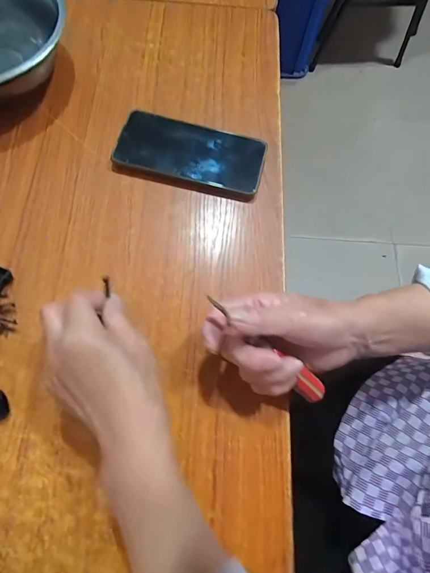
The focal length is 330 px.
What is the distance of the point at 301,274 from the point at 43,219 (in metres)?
0.808

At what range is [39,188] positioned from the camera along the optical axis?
361mm

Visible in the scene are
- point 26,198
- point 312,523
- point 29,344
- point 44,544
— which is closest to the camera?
point 44,544

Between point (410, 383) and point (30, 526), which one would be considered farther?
point (410, 383)

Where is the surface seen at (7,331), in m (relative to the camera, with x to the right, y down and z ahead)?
(-0.194, 0.042, 0.309)

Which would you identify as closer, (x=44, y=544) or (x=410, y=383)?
(x=44, y=544)

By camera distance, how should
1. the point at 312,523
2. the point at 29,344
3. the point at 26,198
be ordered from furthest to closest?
1. the point at 312,523
2. the point at 26,198
3. the point at 29,344

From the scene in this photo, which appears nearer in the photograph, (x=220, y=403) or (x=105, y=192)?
(x=220, y=403)

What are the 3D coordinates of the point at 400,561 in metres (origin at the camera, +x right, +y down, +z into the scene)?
(0.171, 0.253, 0.305)

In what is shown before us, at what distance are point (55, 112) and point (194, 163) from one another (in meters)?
0.184

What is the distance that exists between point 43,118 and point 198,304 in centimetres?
29.3

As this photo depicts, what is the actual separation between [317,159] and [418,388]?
1447 mm

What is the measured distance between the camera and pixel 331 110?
1376 mm

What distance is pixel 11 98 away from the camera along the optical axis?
0.397 metres

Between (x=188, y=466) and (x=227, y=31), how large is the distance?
0.534 m

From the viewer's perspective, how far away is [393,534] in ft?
1.014

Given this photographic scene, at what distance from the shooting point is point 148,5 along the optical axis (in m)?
0.458

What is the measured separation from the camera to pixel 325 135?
4.892ft

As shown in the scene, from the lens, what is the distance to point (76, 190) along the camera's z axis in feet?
1.188

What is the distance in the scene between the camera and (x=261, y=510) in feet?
0.889

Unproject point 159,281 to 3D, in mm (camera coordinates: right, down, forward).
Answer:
(-56, -5, 332)

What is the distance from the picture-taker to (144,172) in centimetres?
36.5

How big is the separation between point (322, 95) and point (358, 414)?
1330mm
